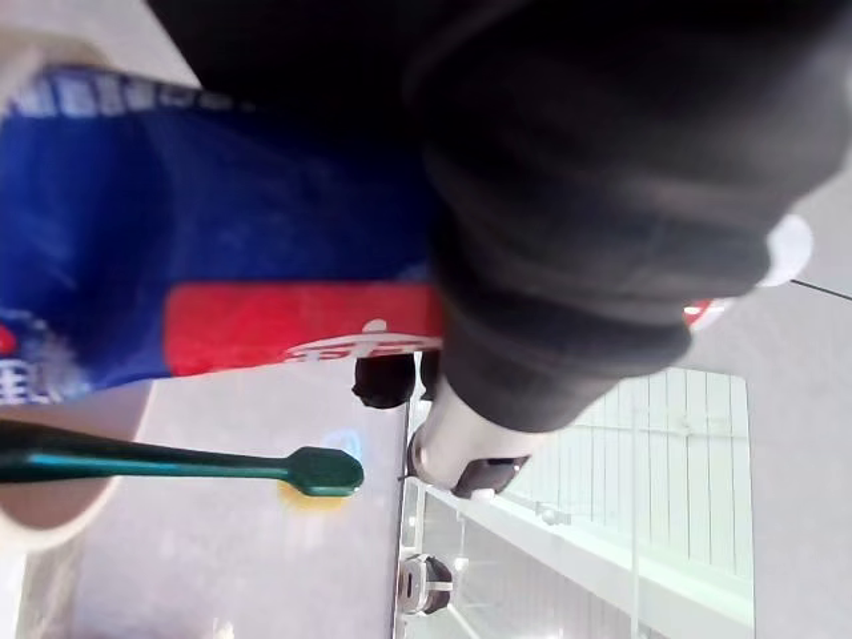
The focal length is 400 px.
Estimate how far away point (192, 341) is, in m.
0.07
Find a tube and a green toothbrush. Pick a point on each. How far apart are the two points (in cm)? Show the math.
Tube: pixel (226, 226), depth ≈ 6.8 cm
Green toothbrush: pixel (172, 463), depth ≈ 10.5 cm
Offset across the image ≈ 6.2 cm
Depth offset = 10.5 - 6.8 = 3.7 cm
Total distance = √(offset across the image² + depth offset²) = √(6.2² + 3.7²) = 7.2 cm
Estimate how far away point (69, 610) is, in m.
0.30
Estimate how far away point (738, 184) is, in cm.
5.4
